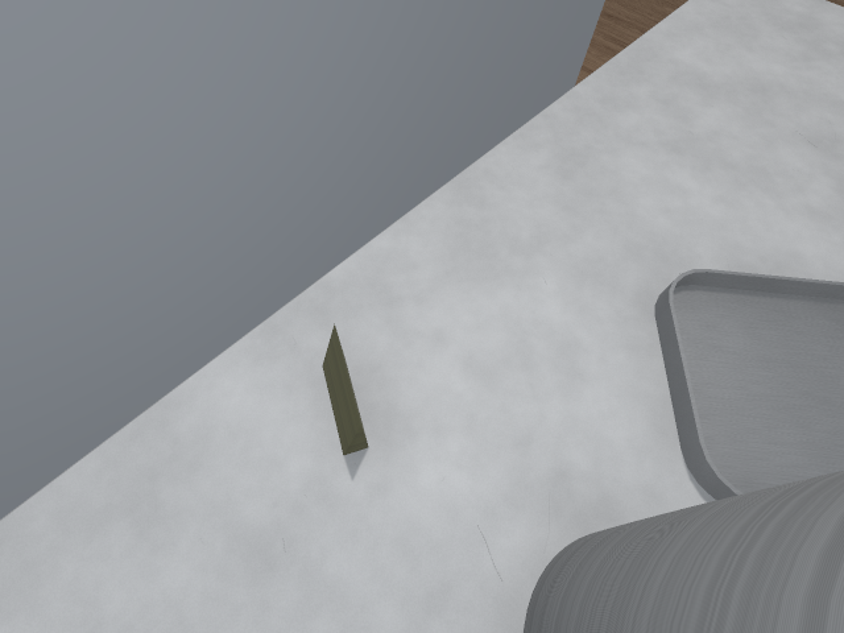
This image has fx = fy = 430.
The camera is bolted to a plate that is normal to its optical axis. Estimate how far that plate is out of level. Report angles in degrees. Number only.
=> 29
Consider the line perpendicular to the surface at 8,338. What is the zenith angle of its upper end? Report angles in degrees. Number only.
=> 90
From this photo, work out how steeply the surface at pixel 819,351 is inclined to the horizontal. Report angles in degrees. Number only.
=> 0
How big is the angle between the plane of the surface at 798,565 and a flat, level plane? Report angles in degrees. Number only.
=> 89
